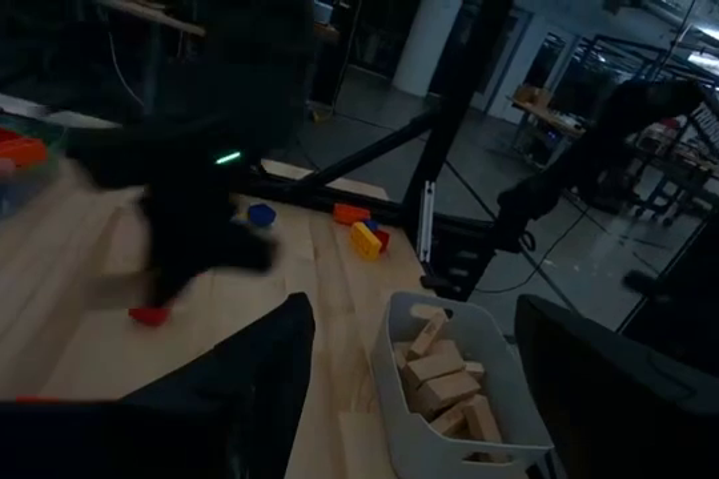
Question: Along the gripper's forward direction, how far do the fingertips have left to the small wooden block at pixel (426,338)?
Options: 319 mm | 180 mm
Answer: 319 mm

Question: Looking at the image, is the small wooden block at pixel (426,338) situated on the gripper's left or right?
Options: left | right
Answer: right

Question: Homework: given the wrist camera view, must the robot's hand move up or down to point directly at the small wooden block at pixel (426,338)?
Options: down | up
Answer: down

